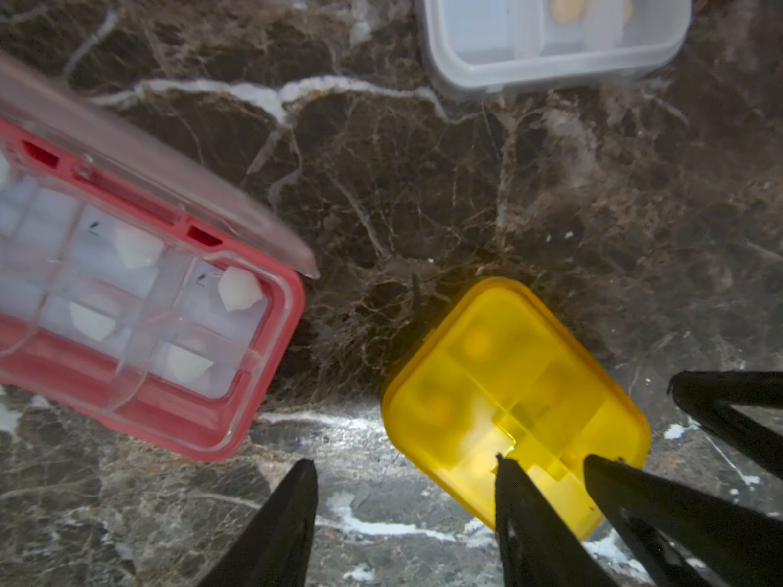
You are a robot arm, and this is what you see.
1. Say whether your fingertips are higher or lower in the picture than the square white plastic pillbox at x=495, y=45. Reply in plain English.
The fingertips are lower in the picture.
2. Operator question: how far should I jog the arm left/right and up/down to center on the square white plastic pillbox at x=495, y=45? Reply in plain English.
Aligning the claw with the square white plastic pillbox in the gripper frame takes 0.03 m to the right and 0.11 m up.
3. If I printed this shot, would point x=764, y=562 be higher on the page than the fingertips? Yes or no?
No.
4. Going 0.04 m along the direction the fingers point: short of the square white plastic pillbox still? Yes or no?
yes
